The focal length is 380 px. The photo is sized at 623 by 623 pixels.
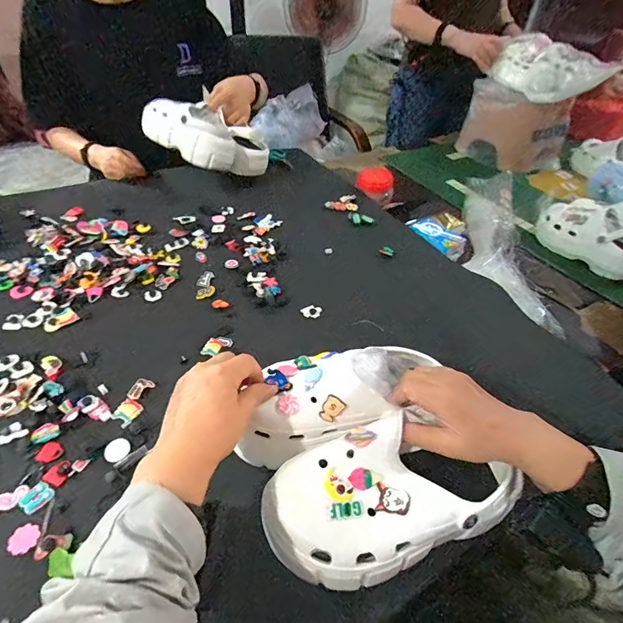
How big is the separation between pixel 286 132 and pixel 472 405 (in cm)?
147.2

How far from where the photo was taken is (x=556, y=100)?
1192 millimetres

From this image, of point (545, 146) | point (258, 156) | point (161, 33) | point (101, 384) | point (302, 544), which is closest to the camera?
point (302, 544)

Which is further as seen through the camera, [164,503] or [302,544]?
[302,544]

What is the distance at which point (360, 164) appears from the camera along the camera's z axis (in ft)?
4.963

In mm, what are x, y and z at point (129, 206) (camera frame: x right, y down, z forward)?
(-438, -253, 914)

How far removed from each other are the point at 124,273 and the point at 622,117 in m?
1.828

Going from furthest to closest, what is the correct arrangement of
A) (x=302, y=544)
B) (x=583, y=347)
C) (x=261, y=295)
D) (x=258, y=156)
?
(x=258, y=156) → (x=583, y=347) → (x=261, y=295) → (x=302, y=544)

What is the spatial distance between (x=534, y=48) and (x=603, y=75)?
10.12 inches

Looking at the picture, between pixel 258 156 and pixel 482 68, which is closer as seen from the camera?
pixel 258 156

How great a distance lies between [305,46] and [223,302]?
1.441 metres

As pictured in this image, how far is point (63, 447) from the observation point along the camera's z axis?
1.372ft

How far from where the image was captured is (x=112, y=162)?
0.865m

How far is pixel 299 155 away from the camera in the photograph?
1.030 metres

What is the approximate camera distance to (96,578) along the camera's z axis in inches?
8.54

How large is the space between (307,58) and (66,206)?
1.215m

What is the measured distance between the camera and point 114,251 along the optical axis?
66.6 cm

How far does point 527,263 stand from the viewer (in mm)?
898

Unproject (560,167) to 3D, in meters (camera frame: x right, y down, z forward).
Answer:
(0.888, -0.511, 1.354)

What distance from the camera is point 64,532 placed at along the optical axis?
359 mm

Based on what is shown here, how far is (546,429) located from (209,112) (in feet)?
2.822

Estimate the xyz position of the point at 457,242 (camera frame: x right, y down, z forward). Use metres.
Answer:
(0.304, -0.145, 0.795)

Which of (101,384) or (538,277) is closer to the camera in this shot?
(101,384)
